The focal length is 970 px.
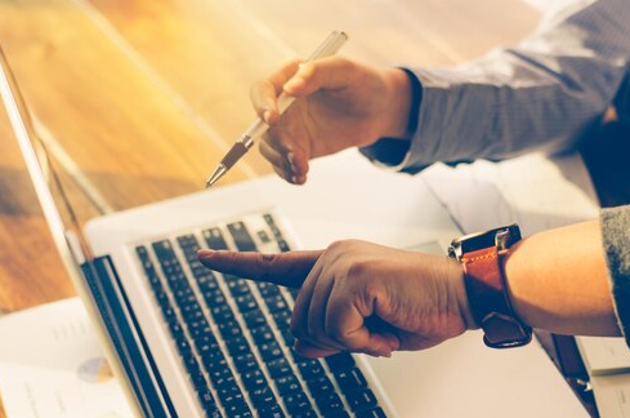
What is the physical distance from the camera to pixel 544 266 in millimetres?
765

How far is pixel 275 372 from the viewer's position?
2.79 feet

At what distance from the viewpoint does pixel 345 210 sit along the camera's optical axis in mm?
1045

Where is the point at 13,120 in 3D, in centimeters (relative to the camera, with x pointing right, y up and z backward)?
(-22, 7, -72)

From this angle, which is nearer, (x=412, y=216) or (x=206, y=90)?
(x=412, y=216)

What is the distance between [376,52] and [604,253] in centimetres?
66

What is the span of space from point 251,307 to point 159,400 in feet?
0.44

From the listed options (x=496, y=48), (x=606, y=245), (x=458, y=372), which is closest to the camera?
(x=606, y=245)

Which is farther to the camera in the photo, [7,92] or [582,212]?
[582,212]

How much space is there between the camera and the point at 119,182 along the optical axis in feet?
3.70

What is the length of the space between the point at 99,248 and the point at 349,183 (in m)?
0.28

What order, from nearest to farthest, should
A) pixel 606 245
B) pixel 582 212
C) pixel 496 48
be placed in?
1. pixel 606 245
2. pixel 582 212
3. pixel 496 48

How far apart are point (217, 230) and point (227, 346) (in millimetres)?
154

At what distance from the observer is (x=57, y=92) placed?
1.25m

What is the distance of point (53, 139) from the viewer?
1.19 meters

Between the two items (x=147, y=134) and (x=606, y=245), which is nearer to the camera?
(x=606, y=245)

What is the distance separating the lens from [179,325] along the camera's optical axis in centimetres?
90

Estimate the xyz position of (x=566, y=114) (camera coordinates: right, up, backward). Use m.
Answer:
(0.28, 0.11, -1.09)

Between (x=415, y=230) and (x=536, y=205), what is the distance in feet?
0.45

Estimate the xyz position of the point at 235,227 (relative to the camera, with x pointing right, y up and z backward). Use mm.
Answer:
(-81, -19, -991)

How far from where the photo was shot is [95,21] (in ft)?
4.50

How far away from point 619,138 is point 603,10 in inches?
5.9

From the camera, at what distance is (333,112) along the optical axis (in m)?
1.05
